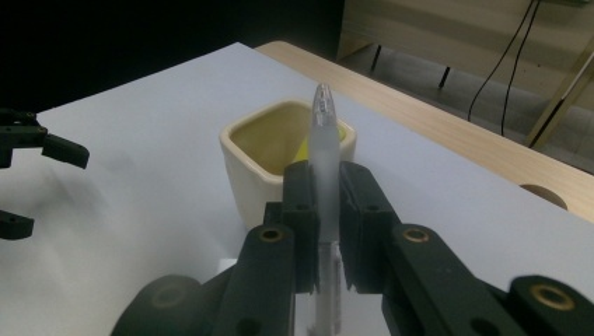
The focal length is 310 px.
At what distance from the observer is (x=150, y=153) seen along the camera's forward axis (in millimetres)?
373

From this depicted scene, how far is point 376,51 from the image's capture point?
2.131 m

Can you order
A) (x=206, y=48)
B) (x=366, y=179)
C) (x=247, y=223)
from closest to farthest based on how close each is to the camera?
(x=366, y=179), (x=247, y=223), (x=206, y=48)

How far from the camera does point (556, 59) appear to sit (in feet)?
3.691

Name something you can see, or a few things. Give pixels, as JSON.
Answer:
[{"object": "frosted pen", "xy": [325, 164]}]

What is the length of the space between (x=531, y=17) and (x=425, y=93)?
0.637m

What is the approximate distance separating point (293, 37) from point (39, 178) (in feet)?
3.826

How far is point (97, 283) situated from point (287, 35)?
1.240m

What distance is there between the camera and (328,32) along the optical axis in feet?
4.646

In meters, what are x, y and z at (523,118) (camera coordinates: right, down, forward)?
(1.124, -0.244, 1.498)

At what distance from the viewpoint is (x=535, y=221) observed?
285mm

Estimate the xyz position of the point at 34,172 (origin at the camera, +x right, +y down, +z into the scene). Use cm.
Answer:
(-30.8, 0.6, 35.5)

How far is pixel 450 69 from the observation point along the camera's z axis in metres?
1.873

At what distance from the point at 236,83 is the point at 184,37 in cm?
69.0

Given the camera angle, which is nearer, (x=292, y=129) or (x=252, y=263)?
(x=252, y=263)

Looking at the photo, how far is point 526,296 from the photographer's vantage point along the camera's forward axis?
5.4cm

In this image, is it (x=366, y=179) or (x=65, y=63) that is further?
(x=65, y=63)

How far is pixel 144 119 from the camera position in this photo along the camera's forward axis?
1.394 ft
